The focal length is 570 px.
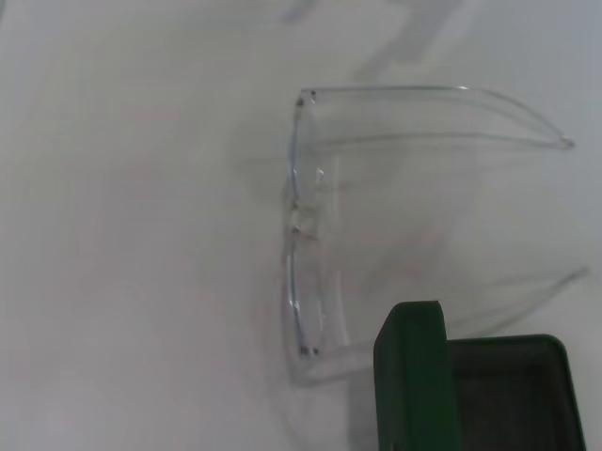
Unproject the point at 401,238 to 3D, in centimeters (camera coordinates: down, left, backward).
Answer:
(0.5, -5.9, -31.9)

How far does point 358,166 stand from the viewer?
1.123 feet

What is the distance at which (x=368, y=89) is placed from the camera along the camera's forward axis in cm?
36.0

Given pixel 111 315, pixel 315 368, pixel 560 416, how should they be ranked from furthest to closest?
pixel 111 315
pixel 315 368
pixel 560 416

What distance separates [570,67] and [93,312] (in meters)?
0.316

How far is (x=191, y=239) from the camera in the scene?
0.355 metres

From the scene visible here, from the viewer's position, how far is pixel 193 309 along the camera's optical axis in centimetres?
33.8

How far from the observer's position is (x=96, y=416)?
330mm

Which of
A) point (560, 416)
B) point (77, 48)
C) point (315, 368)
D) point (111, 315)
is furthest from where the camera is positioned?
point (77, 48)

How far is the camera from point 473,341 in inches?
10.85

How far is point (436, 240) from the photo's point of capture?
0.314m

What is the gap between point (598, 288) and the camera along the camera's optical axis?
0.283 meters

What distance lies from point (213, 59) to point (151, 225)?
12.6 cm

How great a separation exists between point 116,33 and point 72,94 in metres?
0.057

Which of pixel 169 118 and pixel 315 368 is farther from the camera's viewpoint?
pixel 169 118

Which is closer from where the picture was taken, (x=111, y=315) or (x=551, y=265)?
(x=551, y=265)

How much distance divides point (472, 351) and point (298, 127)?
0.173m

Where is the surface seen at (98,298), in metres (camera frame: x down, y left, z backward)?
(0.043, 0.121, -0.357)

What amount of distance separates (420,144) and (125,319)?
0.672 feet

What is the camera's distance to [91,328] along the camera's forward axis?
35.1cm

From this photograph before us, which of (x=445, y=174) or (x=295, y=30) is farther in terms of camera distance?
(x=295, y=30)

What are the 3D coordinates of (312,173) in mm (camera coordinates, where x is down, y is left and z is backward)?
(-34, -11, -349)

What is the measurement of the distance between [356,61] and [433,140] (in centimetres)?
7.7
